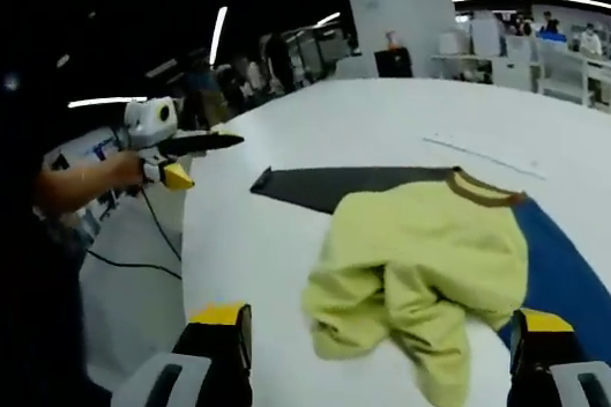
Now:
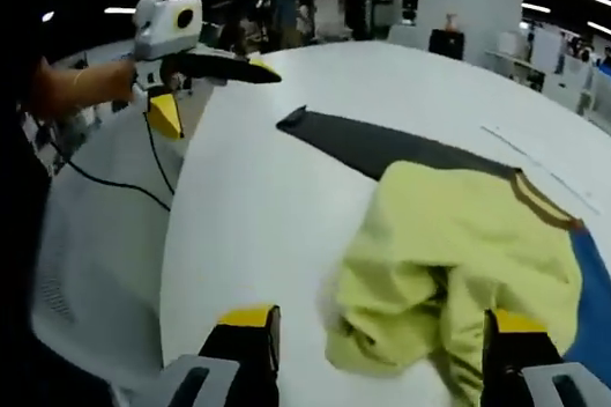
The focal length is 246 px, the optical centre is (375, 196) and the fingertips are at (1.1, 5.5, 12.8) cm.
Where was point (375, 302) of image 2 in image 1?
[334, 301]
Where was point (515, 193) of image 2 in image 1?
[453, 190]
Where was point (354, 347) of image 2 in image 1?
[328, 339]
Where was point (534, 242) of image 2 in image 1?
[472, 226]
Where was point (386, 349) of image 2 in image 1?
[348, 334]
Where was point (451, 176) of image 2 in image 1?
[393, 193]
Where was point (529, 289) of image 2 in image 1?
[470, 267]
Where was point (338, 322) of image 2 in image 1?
[316, 323]
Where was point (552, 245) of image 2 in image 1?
[491, 224]
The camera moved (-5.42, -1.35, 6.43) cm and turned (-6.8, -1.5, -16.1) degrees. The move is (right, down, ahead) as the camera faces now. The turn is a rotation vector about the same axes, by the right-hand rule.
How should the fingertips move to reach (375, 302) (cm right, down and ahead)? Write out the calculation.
Same point in image 1: (334, 301)
Lens distortion: too large to triangulate
Estimated depth: about 15.7 cm
Right of the camera: about 0.0 cm
Down from the camera: about 7.2 cm
From the fingertips = (right, down, depth) - fingertips = (0.0, 7.2, 15.7) - (1.1, 5.5, 12.8) = (-1.1, 1.7, 2.9) cm
Between the fingers? no
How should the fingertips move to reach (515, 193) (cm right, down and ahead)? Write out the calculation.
Same point in image 1: (453, 190)
Lens distortion: too large to triangulate
Estimated depth: about 28.0 cm
Right of the camera: about 18.0 cm
Down from the camera: about -0.3 cm
From the fingertips = (right, down, depth) - fingertips = (18.0, -0.3, 28.0) - (1.1, 5.5, 12.8) = (16.9, -5.8, 15.2) cm
Between the fingers? no
